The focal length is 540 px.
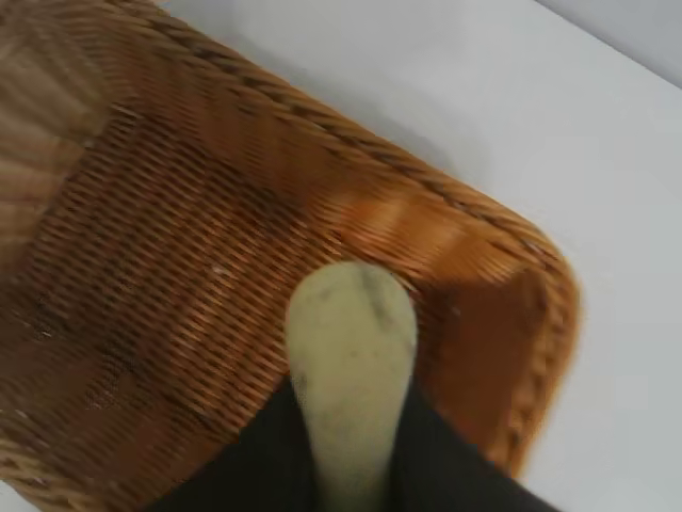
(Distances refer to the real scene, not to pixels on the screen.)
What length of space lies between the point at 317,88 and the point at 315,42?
0.03m

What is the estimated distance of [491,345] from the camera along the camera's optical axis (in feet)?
0.83

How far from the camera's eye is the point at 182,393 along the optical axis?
29.0cm

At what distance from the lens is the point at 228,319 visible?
11.62 inches

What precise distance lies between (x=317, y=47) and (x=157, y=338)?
0.19m

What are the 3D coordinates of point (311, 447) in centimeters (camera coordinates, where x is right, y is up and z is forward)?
(-0.5, -3.1, 8.3)

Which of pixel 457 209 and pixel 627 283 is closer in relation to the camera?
pixel 457 209

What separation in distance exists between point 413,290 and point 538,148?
0.365 ft

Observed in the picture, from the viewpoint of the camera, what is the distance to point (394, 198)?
0.25 m

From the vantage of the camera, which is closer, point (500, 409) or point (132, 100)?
point (500, 409)

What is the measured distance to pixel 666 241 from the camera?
12.23 inches

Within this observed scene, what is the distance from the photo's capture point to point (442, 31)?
0.33 meters

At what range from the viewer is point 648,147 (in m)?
0.32

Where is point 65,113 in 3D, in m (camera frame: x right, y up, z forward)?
(-0.145, 0.068, 0.286)

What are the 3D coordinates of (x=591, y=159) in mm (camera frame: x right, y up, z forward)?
(142, 49, 317)

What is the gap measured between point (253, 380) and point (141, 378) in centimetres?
5.9

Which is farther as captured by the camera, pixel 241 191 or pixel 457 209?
pixel 241 191

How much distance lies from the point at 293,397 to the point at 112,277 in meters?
0.24

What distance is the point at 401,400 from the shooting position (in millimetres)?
93

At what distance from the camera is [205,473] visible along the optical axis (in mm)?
72

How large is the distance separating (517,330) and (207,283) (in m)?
0.16
